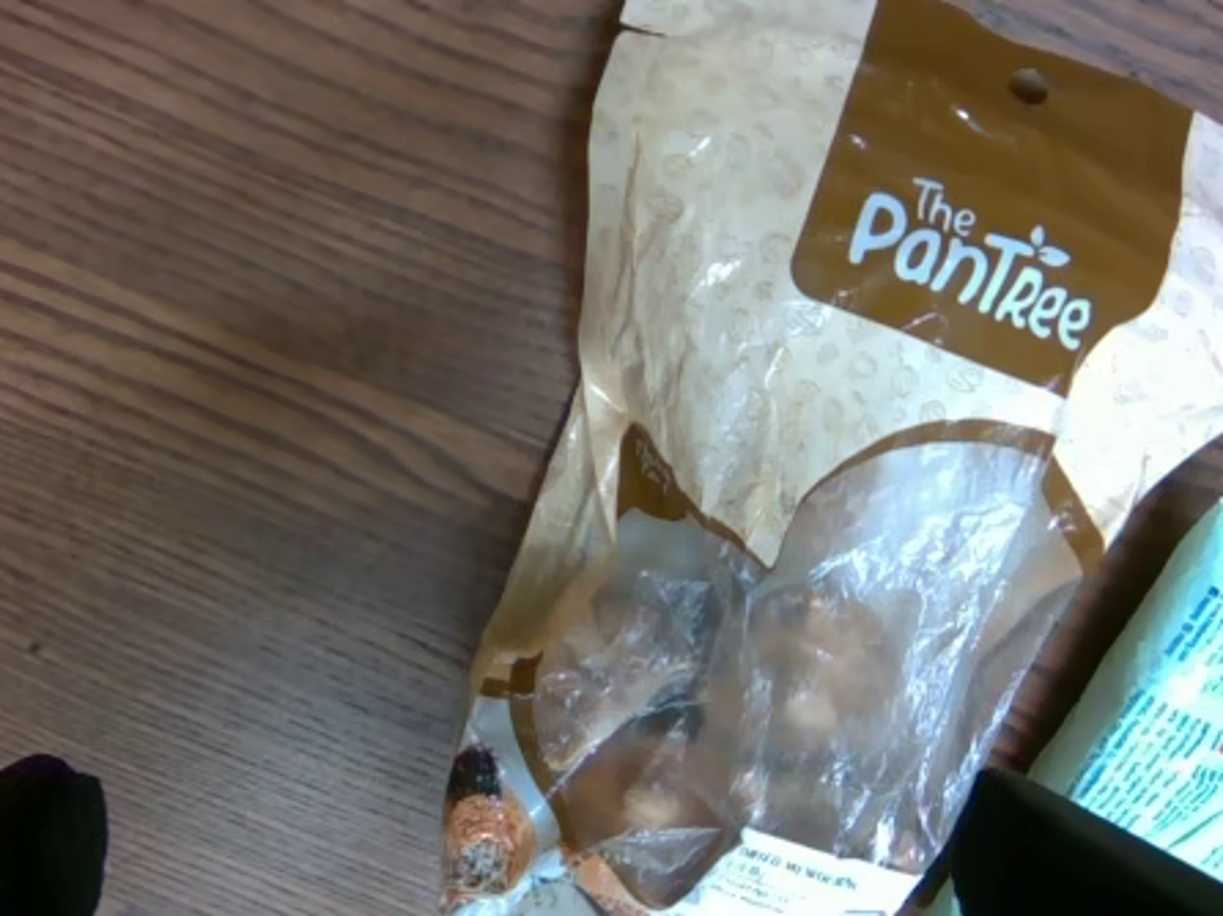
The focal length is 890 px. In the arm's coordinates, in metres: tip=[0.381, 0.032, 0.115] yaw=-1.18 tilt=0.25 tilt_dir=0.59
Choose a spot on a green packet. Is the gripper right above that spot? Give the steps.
Green packet: at (1218, 744)
Going straight down, the gripper lands at: (533, 541)
Gap right in the picture ~ 0.148 m
Gap up in the picture ~ -0.037 m
Picture right, in the arm's axes = (cos(yaw), sin(yaw)) = (cos(-1.18), sin(-1.18)) = (0.381, -0.925)
Picture up, in the arm's axes = (-sin(yaw), cos(yaw)) = (0.925, 0.381)
Move = gap right * picture right + gap up * picture up = 0.148 * (0.381, -0.925) + (-0.037) * (0.925, 0.381) = (0.022, -0.151) m
Goal = tip + move = (0.381, 0.032) + (0.022, -0.151) = (0.403, -0.119) m
Distance to move = sqrt(0.022**2 + (-0.151)**2) = 0.153 m
Lined up (within 0.02 m)? 0.153 >= 0.02, so no
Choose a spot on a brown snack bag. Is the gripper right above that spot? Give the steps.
Brown snack bag: at (952, 278)
Going straight down, the gripper lands at: (533, 541)
Gap right in the picture ~ 0.075 m
Gap up in the picture ~ 0.059 m
Picture right, in the arm's axes = (cos(yaw), sin(yaw)) = (cos(-1.18), sin(-1.18)) = (0.381, -0.925)
Picture up, in the arm's axes = (-sin(yaw), cos(yaw)) = (0.925, 0.381)
Move = gap right * picture right + gap up * picture up = 0.075 * (0.381, -0.925) + 0.059 * (0.925, 0.381) = (0.083, -0.047) m
Goal = tip + move = (0.381, 0.032) + (0.083, -0.047) = (0.464, -0.015) m
Distance to move = sqrt(0.083**2 + (-0.047)**2) = 0.095 m
Lined up (within 0.02 m)? 0.095 >= 0.02, so no
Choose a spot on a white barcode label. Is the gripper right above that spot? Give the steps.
White barcode label: at (799, 903)
Going straight down, the gripper lands at: (533, 541)
Gap right in the picture ~ 0.058 m
Gap up in the picture ~ -0.069 m
Picture right, in the arm's axes = (cos(yaw), sin(yaw)) = (cos(-1.18), sin(-1.18)) = (0.381, -0.925)
Picture up, in the arm's axes = (-sin(yaw), cos(yaw)) = (0.925, 0.381)
Move = gap right * picture right + gap up * picture up = 0.058 * (0.381, -0.925) + (-0.069) * (0.925, 0.381) = (-0.042, -0.080) m
Goal = tip + move = (0.381, 0.032) + (-0.042, -0.080) = (0.339, -0.048) m
Distance to move = sqrt((-0.042)**2 + (-0.080)**2) = 0.090 m
Lined up (within 0.02 m)? 0.090 >= 0.02, so no
